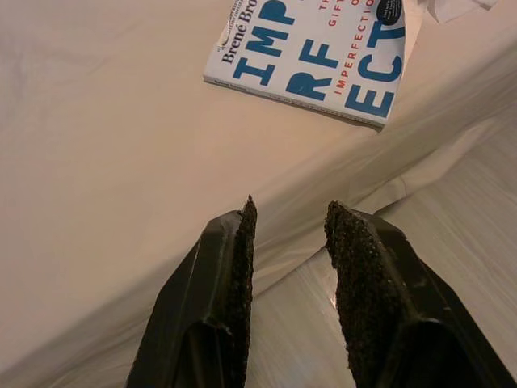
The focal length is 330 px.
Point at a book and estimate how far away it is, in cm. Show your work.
Pixel: (325, 56)
Edge pixels: (227, 21), (402, 66)
Span in the image = sqrt((402 - 227)^2 + (66 - 21)^2) = 181 px
True span ≈ 19.7 cm
Distance from the camera = focal length * true span / span in the image = 330 * 19.7 / 181 = 35.9 cm
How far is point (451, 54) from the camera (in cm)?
33.8
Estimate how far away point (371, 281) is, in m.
0.071
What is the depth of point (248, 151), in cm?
33.6
